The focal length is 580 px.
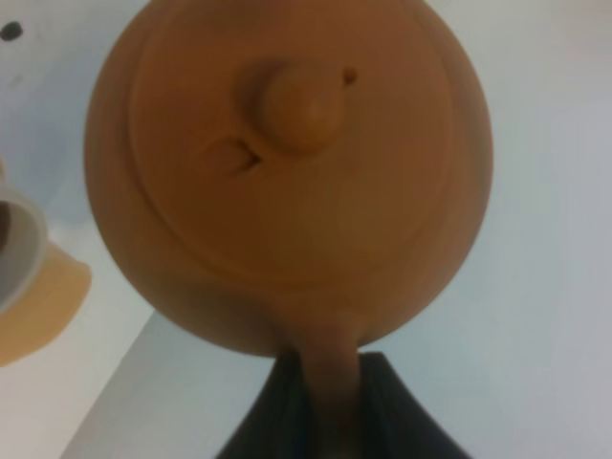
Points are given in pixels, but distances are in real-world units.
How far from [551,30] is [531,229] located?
134mm

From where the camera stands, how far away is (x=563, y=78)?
39.8 centimetres

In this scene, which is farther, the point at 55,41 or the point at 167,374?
the point at 167,374

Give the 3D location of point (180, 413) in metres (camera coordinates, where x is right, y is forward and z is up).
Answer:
(-0.094, 0.430, -0.134)

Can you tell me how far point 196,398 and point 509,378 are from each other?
231 millimetres

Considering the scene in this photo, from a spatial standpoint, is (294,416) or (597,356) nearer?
(294,416)

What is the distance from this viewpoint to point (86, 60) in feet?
0.783

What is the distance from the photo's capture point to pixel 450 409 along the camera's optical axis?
438 mm

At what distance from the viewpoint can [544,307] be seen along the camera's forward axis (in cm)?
42.7

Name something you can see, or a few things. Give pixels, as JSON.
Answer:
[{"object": "round knob", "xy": [301, 103]}]

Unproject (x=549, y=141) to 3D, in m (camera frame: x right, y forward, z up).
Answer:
(0.166, 0.405, 0.062)

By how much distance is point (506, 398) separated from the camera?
1.434 feet

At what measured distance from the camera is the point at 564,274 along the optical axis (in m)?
0.424

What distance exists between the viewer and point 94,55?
0.241 meters

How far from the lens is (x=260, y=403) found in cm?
9.6

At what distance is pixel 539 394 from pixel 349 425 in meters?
0.383

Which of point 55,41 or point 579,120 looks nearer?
point 55,41

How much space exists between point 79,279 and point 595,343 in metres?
0.362
